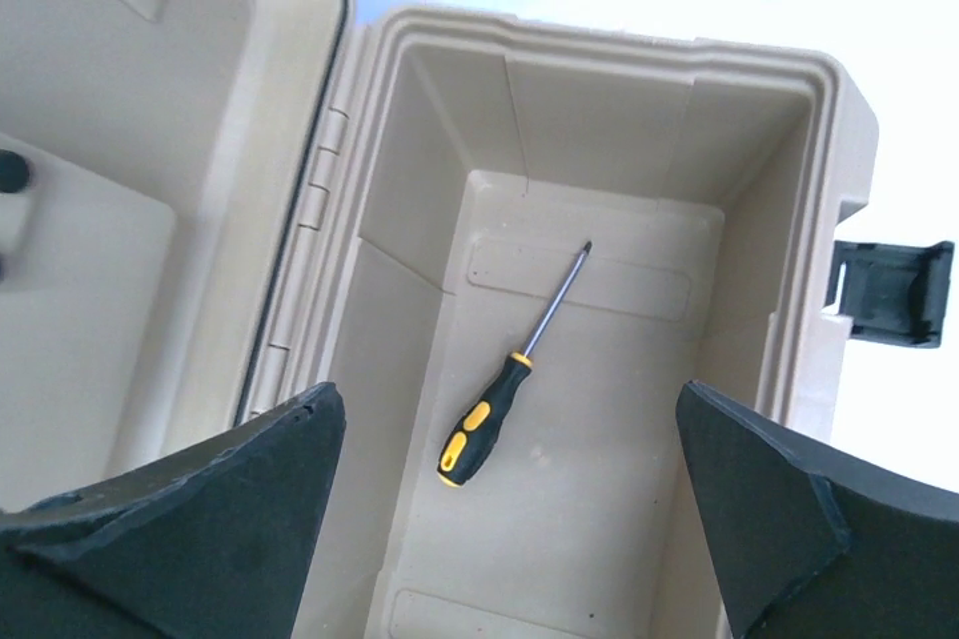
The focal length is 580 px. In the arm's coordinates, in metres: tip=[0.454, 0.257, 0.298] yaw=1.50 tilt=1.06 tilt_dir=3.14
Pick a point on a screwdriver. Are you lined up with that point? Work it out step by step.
Screwdriver: pixel (470, 442)
Where the gripper would land if it went straight down: (561, 413)
Offset right in the picture ≈ -0.061 m
Offset up in the picture ≈ -0.020 m
Picture right, in the arm's axes = (cos(yaw), sin(yaw)) = (cos(1.50), sin(1.50)) = (0.071, 0.997)
Picture up, in the arm's axes = (-sin(yaw), cos(yaw)) = (-0.997, 0.071)
Move = offset right * picture right + offset up * picture up = -0.061 * (0.071, 0.997) + (-0.020) * (-0.997, 0.071) = (0.016, -0.062) m
Target = tip + move = (0.454, 0.257) + (0.016, -0.062) = (0.470, 0.195) m
Length of the move = sqrt(0.016^2 + (-0.062)^2) = 0.064 m
Lined up (within 0.02 m)? 0.064 >= 0.02, so no
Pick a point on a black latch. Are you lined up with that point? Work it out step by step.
Black latch: pixel (894, 286)
Where the gripper would land if it went straight down: (561, 413)
Offset right in the picture ≈ 0.168 m
Offset up in the picture ≈ 0.057 m
Picture right, in the arm's axes = (cos(yaw), sin(yaw)) = (cos(1.50), sin(1.50)) = (0.071, 0.997)
Picture up, in the arm's axes = (-sin(yaw), cos(yaw)) = (-0.997, 0.071)
Move = offset right * picture right + offset up * picture up = 0.168 * (0.071, 0.997) + 0.057 * (-0.997, 0.071) = (-0.045, 0.172) m
Target = tip + move = (0.454, 0.257) + (-0.045, 0.172) = (0.409, 0.429) m
Length of the move = sqrt((-0.045)^2 + 0.172^2) = 0.178 m
Lined up (within 0.02 m)? 0.178 >= 0.02, so no
